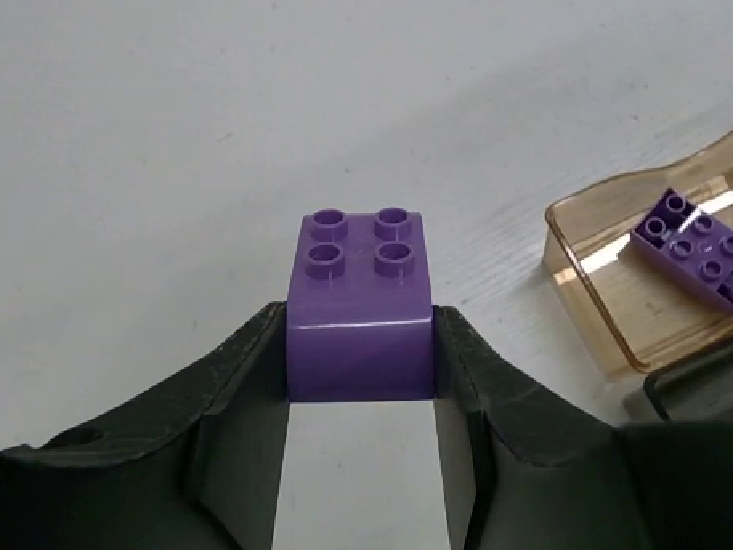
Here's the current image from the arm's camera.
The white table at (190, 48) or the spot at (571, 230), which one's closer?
The spot at (571, 230)

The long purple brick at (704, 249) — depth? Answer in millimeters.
292 mm

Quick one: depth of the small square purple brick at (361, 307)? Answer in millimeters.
135 mm

